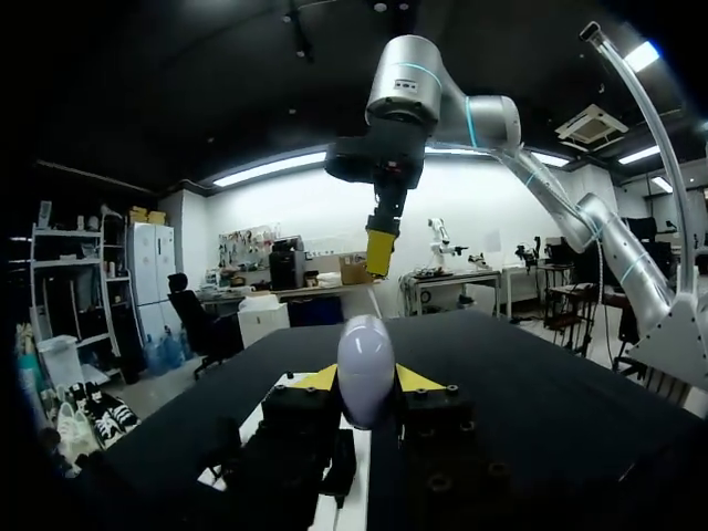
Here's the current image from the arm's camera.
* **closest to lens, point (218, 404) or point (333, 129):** Point (218, 404).
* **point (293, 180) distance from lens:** 3.19 metres.
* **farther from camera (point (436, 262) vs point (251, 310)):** Point (436, 262).
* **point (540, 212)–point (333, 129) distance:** 3.46 metres.
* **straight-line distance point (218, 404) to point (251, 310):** 2.00 metres.
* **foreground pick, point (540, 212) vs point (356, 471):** Point (356, 471).
